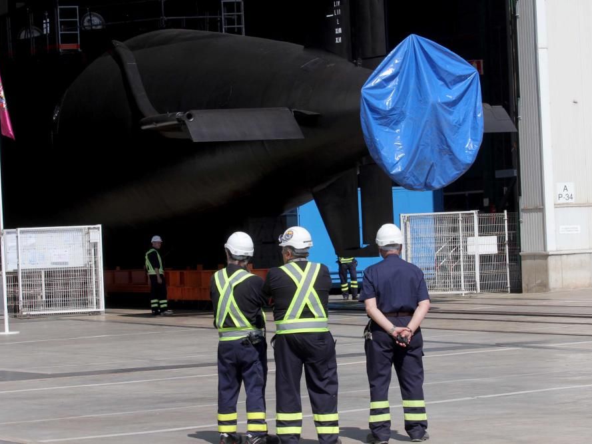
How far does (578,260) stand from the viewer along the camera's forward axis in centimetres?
3003

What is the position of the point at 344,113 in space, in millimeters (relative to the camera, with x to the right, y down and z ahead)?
(975, -2176, 20648)

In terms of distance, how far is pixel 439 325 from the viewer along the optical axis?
20535 millimetres

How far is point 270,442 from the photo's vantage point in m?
9.28

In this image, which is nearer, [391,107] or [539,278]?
[391,107]

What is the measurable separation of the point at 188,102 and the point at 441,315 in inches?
296

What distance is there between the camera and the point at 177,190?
79.8 ft

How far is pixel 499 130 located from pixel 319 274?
13.2 metres

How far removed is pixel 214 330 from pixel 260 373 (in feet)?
38.1

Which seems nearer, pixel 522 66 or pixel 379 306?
pixel 379 306

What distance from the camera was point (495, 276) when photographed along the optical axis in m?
30.3

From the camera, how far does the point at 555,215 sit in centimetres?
2994

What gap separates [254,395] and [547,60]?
22940mm

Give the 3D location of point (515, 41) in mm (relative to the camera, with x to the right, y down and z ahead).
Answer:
(6492, -5348, 30468)

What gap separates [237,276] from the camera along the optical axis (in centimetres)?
950

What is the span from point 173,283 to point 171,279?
0.10 metres

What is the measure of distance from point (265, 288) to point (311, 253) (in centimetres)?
2399

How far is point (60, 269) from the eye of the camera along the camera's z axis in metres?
25.9

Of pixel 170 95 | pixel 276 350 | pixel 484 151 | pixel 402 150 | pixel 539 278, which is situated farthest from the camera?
pixel 484 151

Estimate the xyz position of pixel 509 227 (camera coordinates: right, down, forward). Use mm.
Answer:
(6415, 180, 30859)

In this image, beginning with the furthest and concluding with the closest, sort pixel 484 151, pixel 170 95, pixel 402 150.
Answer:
pixel 484 151, pixel 170 95, pixel 402 150

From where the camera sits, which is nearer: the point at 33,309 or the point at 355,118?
the point at 355,118

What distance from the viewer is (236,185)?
76.3 feet
